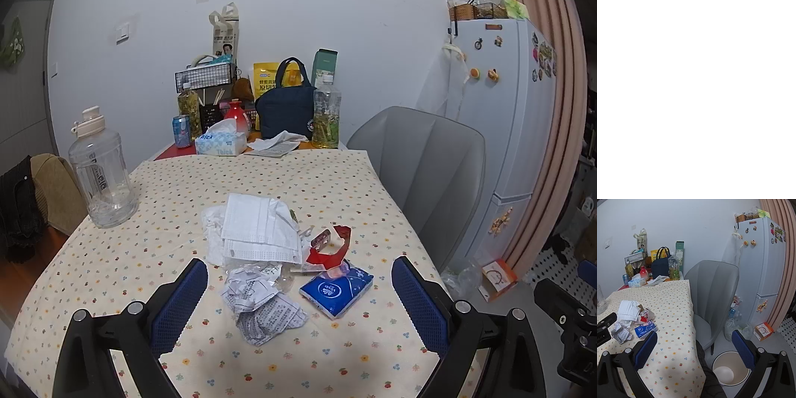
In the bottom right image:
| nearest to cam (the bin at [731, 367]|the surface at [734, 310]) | bin at [731, 367] |
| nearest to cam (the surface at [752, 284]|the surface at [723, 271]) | surface at [723, 271] |
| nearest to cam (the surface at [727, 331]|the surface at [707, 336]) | surface at [707, 336] |
